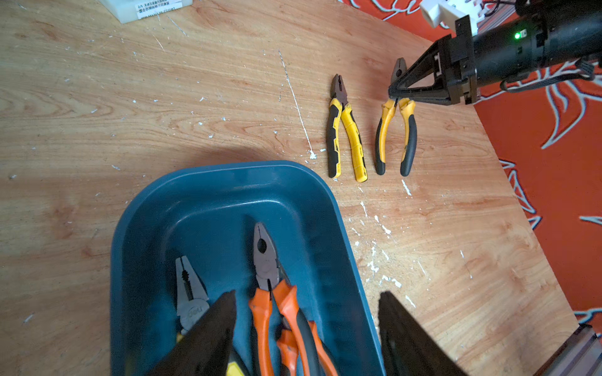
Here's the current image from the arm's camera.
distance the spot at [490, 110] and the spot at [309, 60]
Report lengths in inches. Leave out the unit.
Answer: 22.8
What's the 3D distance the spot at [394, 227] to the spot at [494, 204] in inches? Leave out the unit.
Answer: 12.4
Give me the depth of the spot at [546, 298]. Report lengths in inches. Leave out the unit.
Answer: 16.1
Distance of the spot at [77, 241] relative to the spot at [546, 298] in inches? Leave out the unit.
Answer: 28.1
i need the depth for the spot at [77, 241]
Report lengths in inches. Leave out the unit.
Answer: 6.5
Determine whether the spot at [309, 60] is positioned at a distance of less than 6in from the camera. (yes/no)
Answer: no
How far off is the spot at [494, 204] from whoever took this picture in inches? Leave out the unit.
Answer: 17.9
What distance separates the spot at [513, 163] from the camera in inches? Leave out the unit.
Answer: 22.3
